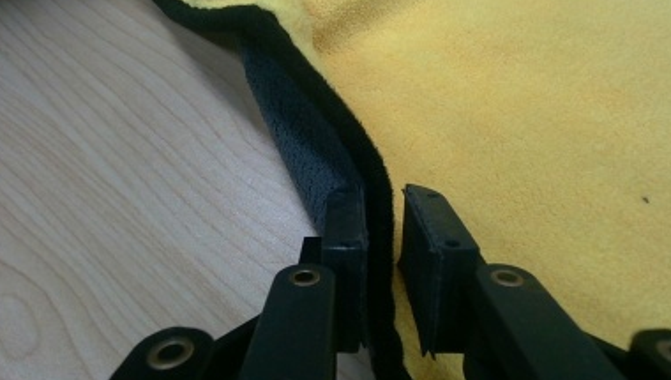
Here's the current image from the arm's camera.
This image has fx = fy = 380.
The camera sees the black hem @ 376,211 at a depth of 4 inches.
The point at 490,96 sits 6 inches from the camera.
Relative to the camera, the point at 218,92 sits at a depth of 6 inches.
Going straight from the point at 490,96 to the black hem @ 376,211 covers 3 inches.
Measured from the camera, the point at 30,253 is 5 inches away.
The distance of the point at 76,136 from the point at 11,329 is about 3 inches.
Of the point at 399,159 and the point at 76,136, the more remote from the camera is the point at 76,136.
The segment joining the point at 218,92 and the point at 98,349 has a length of 4 inches.
